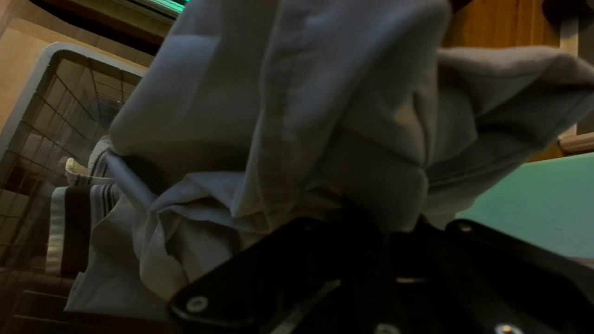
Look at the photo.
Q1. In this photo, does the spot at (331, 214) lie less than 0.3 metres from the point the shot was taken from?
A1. Yes

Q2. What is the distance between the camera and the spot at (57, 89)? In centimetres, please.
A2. 40.8 centimetres

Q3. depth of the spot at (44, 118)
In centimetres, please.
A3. 38.7 centimetres

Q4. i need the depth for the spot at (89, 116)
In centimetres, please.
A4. 48.4 centimetres

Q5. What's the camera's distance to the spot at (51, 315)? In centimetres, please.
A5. 48.5 centimetres

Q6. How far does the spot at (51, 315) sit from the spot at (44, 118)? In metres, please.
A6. 0.290 metres

